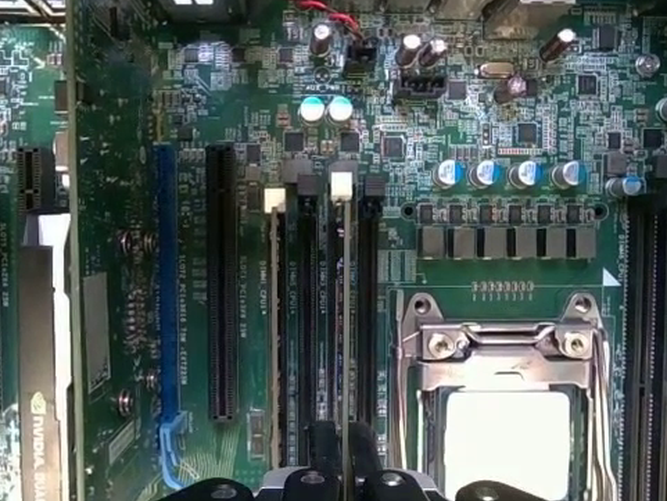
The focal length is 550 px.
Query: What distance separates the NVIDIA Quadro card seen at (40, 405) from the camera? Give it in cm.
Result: 11.1 centimeters
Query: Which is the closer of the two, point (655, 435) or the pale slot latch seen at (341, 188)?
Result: the pale slot latch seen at (341, 188)
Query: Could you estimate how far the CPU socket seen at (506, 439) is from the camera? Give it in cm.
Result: 18.4 centimeters
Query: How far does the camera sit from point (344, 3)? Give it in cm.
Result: 17.9 centimeters
